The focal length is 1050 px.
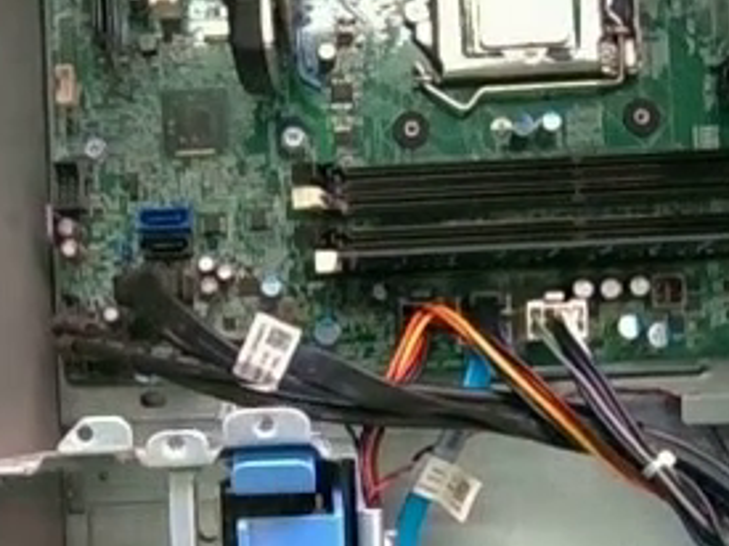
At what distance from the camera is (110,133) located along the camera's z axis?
0.355m

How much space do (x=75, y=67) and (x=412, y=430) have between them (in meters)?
0.168

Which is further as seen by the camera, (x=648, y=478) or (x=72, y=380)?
(x=72, y=380)

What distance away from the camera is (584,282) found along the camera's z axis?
1.124 feet

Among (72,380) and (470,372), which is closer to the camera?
(470,372)

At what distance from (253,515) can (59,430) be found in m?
0.165

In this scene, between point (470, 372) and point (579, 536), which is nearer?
point (470, 372)

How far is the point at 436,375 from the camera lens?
1.128ft

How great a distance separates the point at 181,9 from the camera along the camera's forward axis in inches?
14.18

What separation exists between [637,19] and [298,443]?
21.9cm

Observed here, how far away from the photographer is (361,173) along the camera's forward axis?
1.141 ft

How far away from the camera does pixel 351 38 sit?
0.361 m

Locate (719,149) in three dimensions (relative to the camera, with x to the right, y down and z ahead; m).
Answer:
(0.113, -0.038, 0.353)

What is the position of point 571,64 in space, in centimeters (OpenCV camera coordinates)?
(6.6, -6.6, 35.8)

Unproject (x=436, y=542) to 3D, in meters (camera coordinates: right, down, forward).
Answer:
(0.025, 0.093, 0.358)

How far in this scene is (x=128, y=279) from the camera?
12.03 inches

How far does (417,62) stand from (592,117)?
60mm

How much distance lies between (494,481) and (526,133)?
11.6cm

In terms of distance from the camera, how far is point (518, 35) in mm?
358

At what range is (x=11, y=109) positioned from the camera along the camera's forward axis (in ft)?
1.054

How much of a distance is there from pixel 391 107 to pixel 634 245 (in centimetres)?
9.2
